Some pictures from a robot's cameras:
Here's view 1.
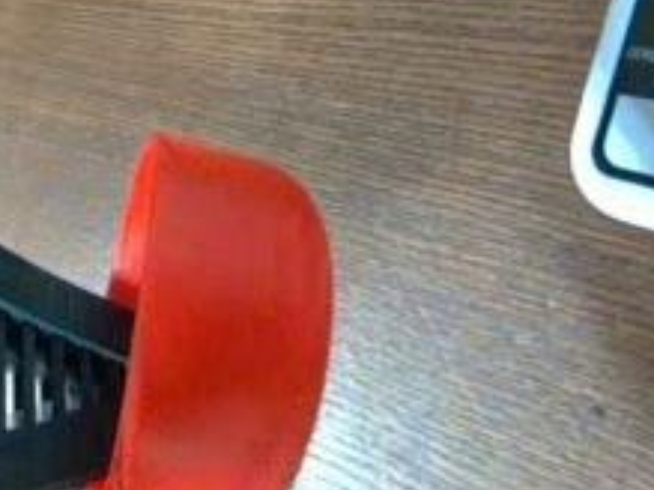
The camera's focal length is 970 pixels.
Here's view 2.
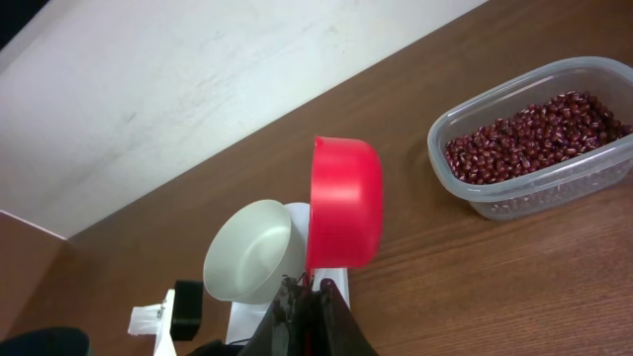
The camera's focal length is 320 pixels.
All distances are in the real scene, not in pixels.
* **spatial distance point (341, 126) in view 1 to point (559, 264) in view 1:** 7 centimetres
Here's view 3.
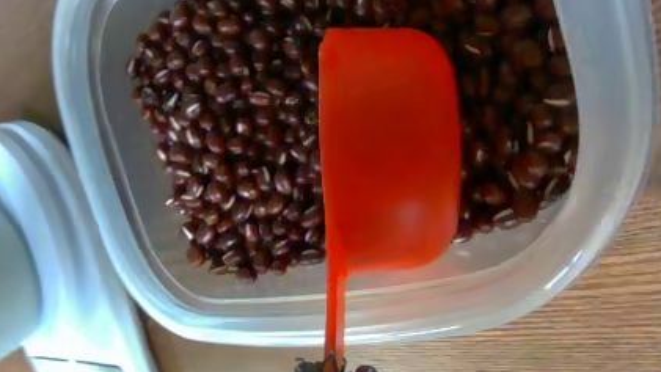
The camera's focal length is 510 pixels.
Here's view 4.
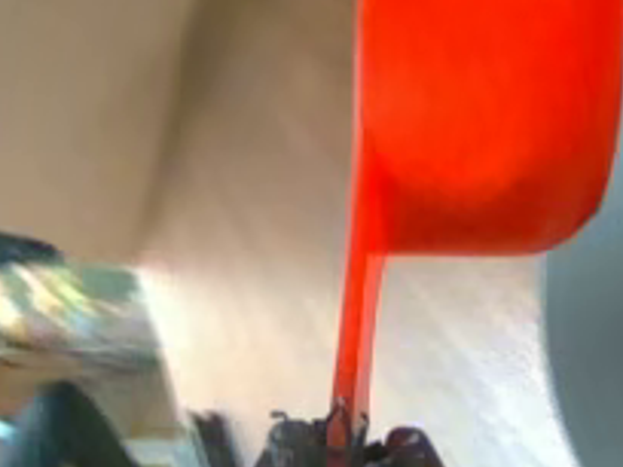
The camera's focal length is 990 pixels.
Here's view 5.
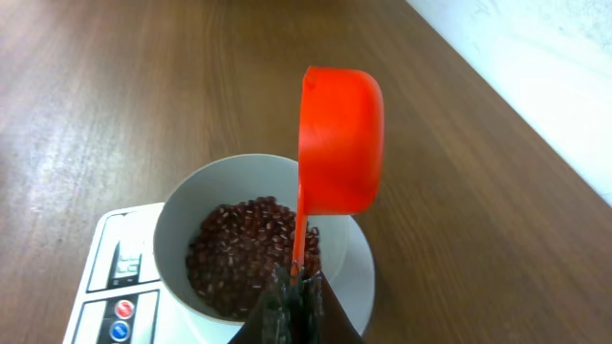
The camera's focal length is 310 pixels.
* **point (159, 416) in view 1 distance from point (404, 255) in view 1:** 11 centimetres
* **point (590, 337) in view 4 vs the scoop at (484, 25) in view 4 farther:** point (590, 337) in view 4
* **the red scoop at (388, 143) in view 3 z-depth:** 10 centimetres
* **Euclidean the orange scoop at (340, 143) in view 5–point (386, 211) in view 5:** 24 centimetres
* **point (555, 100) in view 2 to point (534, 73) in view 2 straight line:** 3 centimetres
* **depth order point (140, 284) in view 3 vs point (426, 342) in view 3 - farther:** point (426, 342) in view 3
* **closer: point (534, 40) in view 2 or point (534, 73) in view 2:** point (534, 73) in view 2
